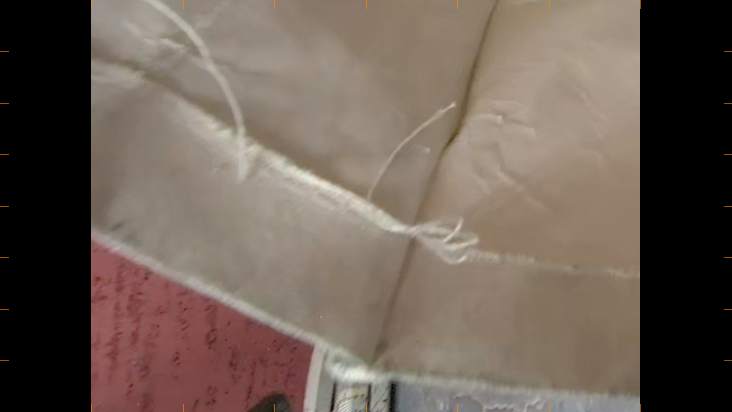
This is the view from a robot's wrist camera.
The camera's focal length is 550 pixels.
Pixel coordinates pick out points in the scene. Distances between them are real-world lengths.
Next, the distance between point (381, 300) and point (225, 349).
about 50.3 centimeters
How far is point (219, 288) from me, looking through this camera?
about 13.2 centimeters
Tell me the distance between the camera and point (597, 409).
about 23.8 centimeters
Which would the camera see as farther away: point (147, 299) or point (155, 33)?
point (147, 299)
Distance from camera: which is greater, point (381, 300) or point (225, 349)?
point (225, 349)
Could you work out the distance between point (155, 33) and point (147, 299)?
about 48.5 centimeters
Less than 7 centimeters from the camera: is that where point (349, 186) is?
no
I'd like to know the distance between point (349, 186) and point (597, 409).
about 16.5 centimeters
